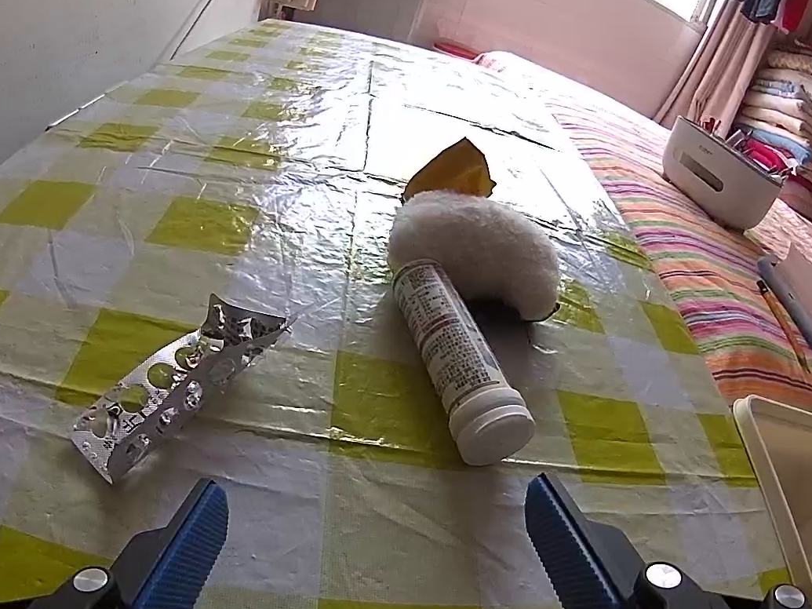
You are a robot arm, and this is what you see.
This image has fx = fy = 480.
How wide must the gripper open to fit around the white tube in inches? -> 1.1
